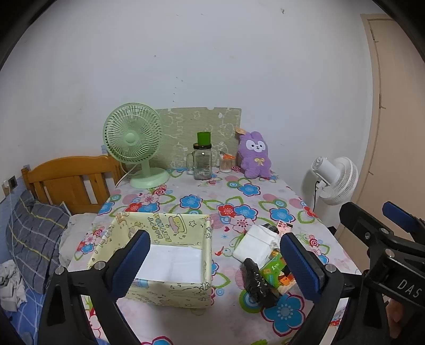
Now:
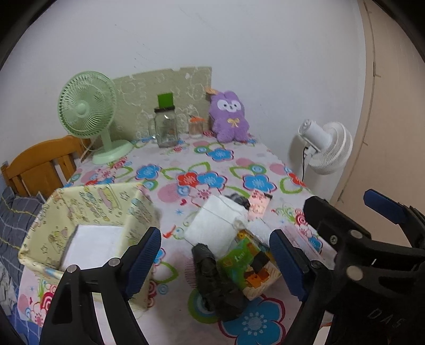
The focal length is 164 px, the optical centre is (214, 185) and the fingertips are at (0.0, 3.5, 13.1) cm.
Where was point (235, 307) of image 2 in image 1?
[275, 297]
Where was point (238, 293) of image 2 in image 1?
[275, 290]
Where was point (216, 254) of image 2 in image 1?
[258, 265]
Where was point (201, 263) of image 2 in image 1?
[253, 270]
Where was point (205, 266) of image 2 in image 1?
[255, 272]
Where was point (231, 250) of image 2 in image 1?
[269, 263]
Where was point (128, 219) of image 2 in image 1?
[208, 242]
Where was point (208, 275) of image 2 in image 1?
[257, 278]
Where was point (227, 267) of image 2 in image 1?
[266, 274]
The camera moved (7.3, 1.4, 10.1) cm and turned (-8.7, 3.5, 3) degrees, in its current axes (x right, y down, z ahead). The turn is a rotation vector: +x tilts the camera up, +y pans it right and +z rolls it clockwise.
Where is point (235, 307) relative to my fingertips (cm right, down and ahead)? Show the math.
Match in image 1: (275, 297)
Lens distortion: too large to triangulate
Estimated depth: about 13.5 cm
Right of the camera: about 2.2 cm
Down from the camera: about 12.9 cm
Offset = (right, down, depth) - fingertips = (2.2, 12.9, 13.5) - (0.0, 3.5, 13.1) = (2.2, 9.4, 0.4) cm
Would closing now pinch that exact spot? no
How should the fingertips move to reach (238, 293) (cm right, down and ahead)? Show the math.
Match in image 1: (275, 290)
Lens distortion: too large to triangulate
Estimated depth: about 15.6 cm
Right of the camera: about 2.8 cm
Down from the camera: about 12.4 cm
Offset = (right, down, depth) - fingertips = (2.8, 12.4, 15.6) - (0.0, 3.5, 13.1) = (2.8, 8.9, 2.5) cm
Would closing now pinch that exact spot? no
